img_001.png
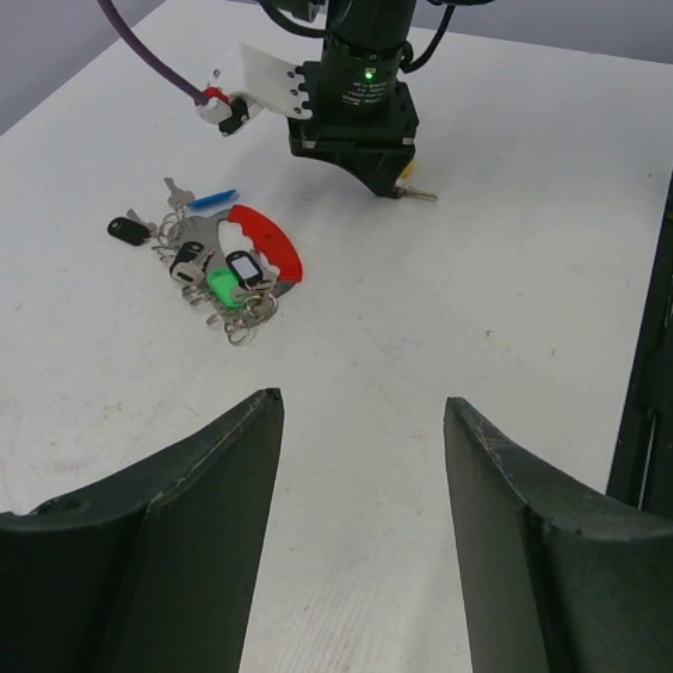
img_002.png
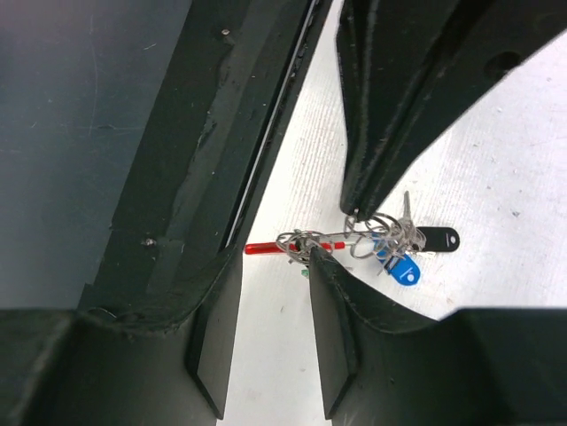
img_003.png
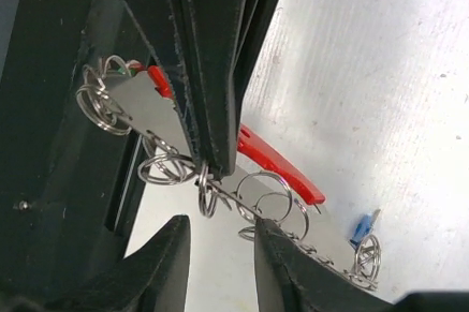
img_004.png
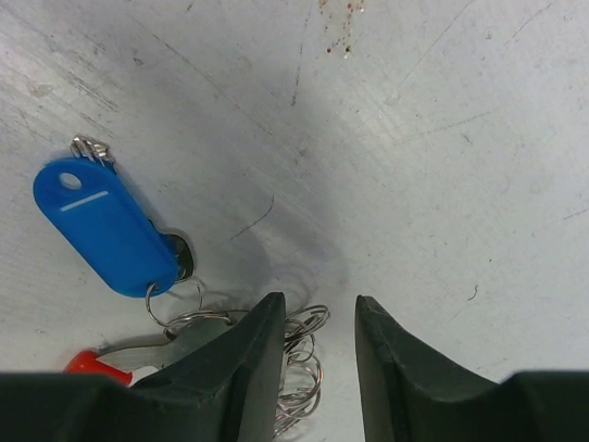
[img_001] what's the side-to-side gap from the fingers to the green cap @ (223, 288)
0.128 m left
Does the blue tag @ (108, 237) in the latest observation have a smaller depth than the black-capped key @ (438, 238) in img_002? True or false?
true
